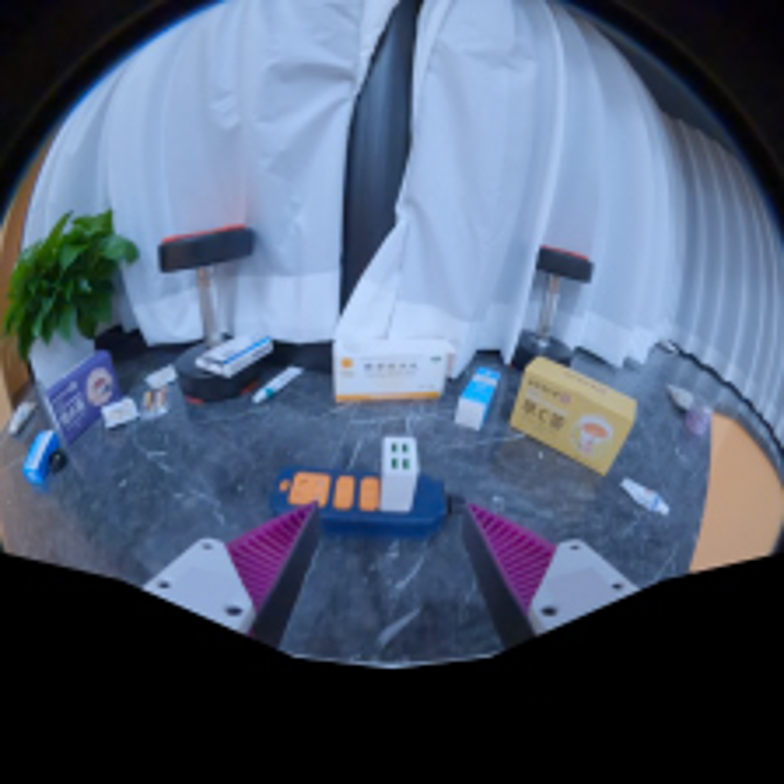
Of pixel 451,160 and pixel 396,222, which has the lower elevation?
It's pixel 396,222.
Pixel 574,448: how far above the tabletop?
Its height is 1.8 centimetres.
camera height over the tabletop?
It's 25.8 centimetres up.
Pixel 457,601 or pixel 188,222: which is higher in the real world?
It's pixel 188,222.
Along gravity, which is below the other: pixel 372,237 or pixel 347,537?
It's pixel 347,537.
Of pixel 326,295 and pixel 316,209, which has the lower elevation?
It's pixel 326,295.
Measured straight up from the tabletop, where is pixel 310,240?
It's 23.5 centimetres up.
